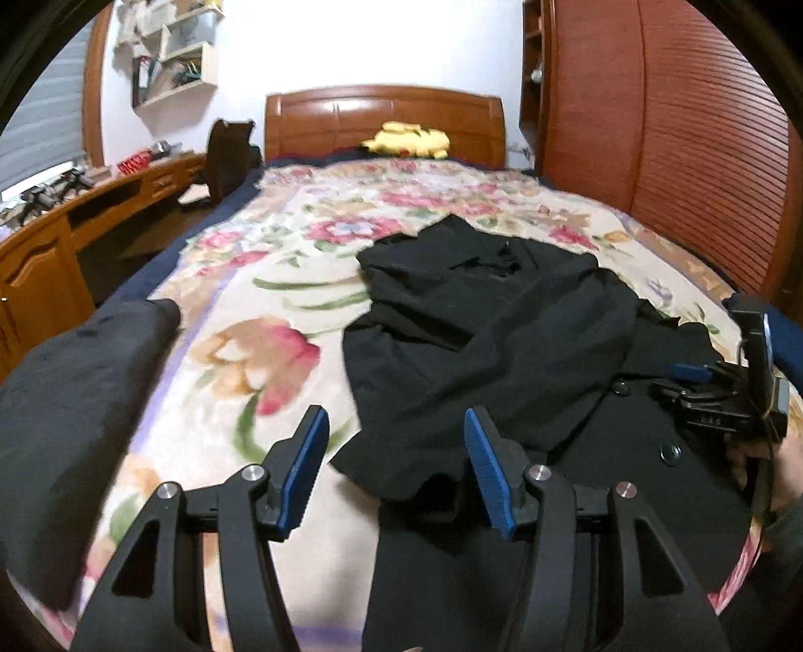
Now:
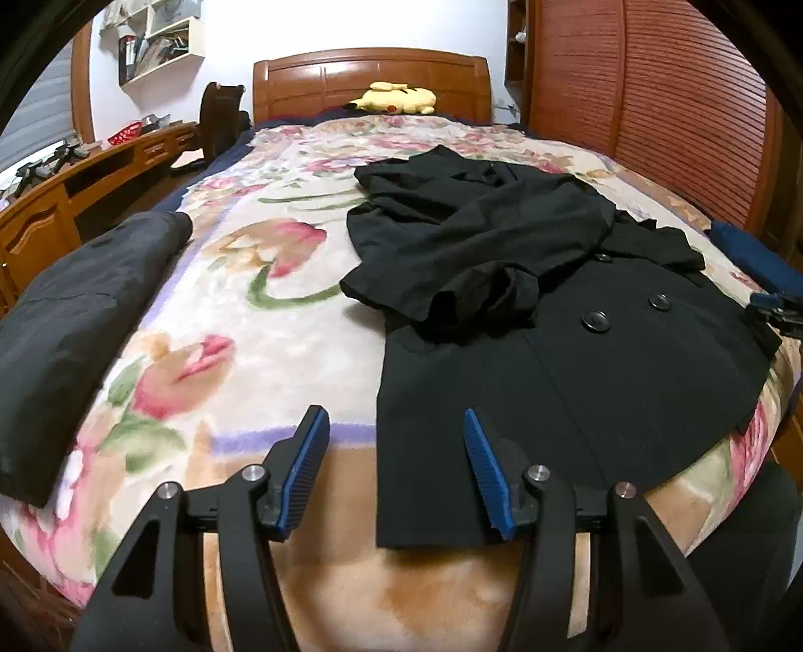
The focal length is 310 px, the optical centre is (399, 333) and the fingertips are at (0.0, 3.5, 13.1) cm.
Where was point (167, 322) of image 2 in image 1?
[156, 455]
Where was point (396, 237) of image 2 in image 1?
[396, 378]
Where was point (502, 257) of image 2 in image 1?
[512, 419]
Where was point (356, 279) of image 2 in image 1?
[347, 458]
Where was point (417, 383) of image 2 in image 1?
[407, 599]
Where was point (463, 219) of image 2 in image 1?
[474, 359]
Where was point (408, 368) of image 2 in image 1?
[398, 581]
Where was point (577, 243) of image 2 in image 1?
[595, 385]
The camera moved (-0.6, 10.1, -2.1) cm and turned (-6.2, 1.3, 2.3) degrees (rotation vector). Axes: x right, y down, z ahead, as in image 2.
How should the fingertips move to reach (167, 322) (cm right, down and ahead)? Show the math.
In image 1: (156, 455)
Lens distortion: too large to triangulate
Depth by eye ≈ 21.3 cm
Right of the camera ≈ -20.1 cm
Down from the camera ≈ -0.9 cm
Offset = (right, down, depth) - fingertips = (-20.1, -0.9, 21.3) - (0.0, 3.5, 13.1) = (-20.1, -4.4, 8.2) cm
Between the fingers? no
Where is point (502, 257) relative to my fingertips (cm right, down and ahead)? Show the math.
In image 1: (512, 419)
Lens distortion: too large to triangulate
Depth by eye ≈ 22.4 cm
Right of the camera ≈ 7.9 cm
Down from the camera ≈ -5.8 cm
Offset = (right, down, depth) - fingertips = (7.9, -5.8, 22.4) - (0.0, 3.5, 13.1) = (7.9, -9.3, 9.3) cm
Between the fingers? no
